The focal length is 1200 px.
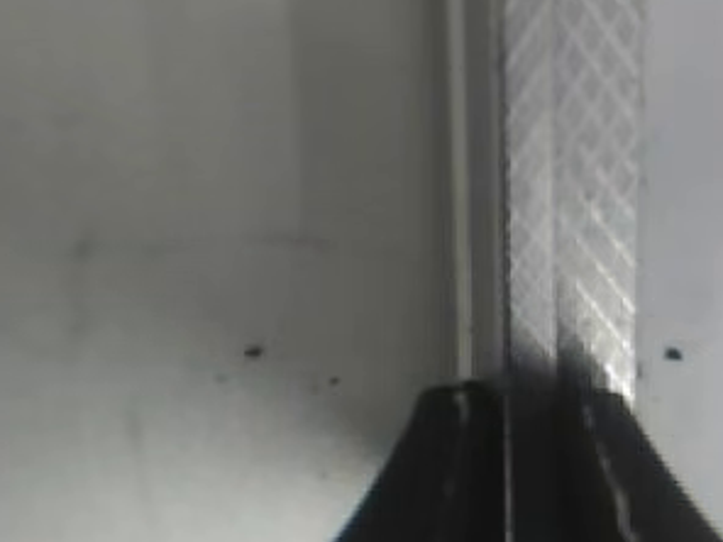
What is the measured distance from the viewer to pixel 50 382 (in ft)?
0.361

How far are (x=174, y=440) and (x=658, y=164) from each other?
52mm

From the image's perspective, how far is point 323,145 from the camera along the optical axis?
0.346 ft

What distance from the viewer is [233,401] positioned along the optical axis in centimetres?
11.4

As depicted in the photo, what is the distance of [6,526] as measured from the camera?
0.115 metres

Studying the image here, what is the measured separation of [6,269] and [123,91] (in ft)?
0.060

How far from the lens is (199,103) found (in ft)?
0.335

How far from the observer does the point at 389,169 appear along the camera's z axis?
107 millimetres

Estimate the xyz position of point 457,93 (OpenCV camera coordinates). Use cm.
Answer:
(0.9, -1.6, 10.6)

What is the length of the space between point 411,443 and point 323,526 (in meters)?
0.022

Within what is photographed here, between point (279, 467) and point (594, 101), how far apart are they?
4.6cm

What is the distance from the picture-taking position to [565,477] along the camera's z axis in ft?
0.337

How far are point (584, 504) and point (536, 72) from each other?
0.117 ft

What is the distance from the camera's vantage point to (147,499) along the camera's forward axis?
0.117 metres

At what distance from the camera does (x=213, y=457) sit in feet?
0.382

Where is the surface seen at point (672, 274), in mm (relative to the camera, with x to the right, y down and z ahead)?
(30, 0, 116)

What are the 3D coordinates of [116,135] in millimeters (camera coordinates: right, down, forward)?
(-20, -11, 102)
